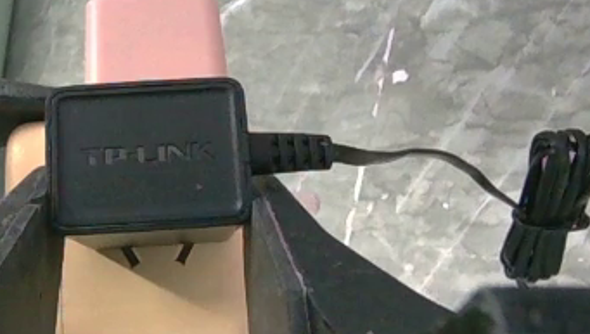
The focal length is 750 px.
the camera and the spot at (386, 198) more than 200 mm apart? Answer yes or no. yes
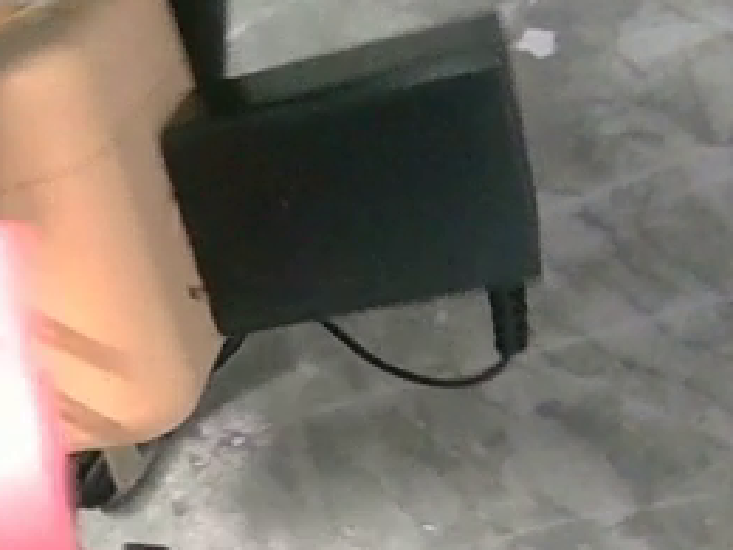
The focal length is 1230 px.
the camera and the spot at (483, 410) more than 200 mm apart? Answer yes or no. yes
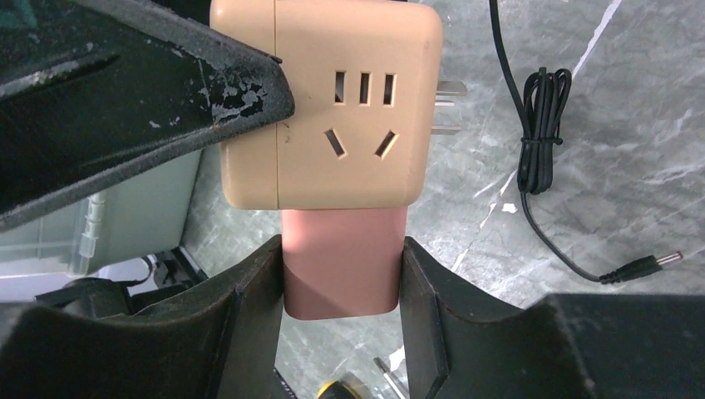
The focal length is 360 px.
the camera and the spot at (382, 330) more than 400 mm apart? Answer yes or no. no
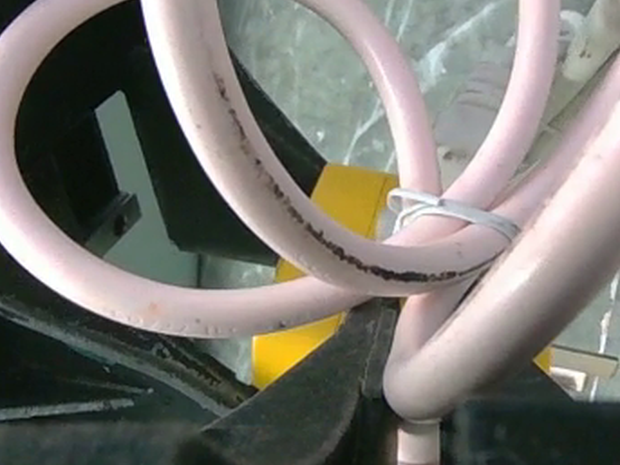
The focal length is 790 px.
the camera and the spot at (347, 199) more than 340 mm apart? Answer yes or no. no
